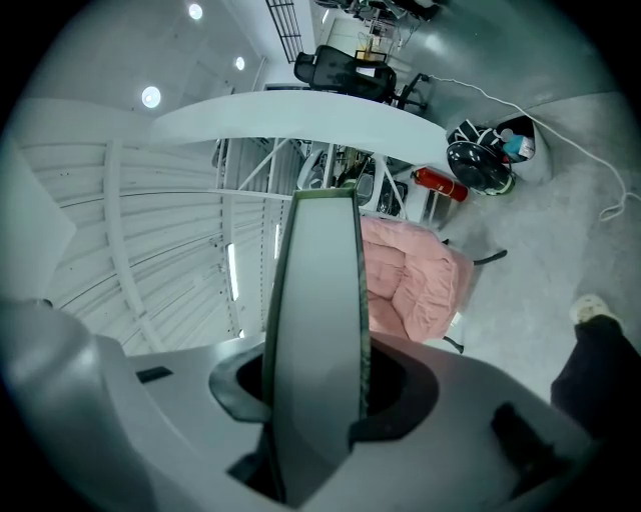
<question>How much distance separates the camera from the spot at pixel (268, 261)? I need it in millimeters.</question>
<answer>about 5401 millimeters</answer>
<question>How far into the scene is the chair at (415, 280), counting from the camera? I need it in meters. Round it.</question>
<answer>about 0.78 meters</answer>
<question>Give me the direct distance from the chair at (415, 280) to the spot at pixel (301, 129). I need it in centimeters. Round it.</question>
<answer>about 118 centimeters</answer>
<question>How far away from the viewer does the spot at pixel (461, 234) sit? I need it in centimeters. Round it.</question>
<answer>about 89 centimeters</answer>
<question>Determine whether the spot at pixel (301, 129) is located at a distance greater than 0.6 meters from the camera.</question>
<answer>yes</answer>
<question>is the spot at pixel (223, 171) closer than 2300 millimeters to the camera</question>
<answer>yes</answer>
